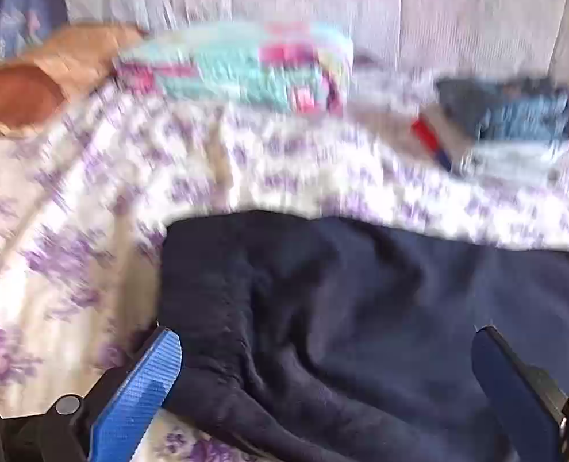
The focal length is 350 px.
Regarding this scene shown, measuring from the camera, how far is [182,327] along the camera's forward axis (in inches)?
6.34

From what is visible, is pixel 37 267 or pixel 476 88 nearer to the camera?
pixel 37 267

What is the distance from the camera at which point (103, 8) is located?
772 mm

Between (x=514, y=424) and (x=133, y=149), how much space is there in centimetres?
42.4

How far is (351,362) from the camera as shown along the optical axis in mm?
178

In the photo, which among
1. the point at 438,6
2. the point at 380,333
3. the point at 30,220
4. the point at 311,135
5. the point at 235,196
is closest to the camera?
the point at 380,333

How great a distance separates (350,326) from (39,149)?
0.421 m

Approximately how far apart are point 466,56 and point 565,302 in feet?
2.644

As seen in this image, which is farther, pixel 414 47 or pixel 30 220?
pixel 414 47

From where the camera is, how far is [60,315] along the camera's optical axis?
7.17 inches

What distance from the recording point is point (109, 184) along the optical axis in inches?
12.46

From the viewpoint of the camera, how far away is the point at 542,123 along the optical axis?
1.333 ft

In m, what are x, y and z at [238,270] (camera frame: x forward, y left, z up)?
(0.188, 0.025, -0.021)

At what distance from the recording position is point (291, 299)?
192 mm

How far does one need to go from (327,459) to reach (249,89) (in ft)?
1.803

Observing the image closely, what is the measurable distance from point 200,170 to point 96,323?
218 millimetres

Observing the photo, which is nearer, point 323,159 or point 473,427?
point 473,427

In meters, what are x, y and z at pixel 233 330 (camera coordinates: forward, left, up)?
(0.166, 0.025, -0.048)

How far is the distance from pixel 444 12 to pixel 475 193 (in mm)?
632

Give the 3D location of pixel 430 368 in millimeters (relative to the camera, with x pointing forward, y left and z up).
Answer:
(182, -84, -81)

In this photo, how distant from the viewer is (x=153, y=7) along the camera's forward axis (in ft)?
2.616

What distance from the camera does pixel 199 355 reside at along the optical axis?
15.5 cm

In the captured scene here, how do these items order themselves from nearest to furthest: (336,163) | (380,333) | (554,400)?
(554,400), (380,333), (336,163)
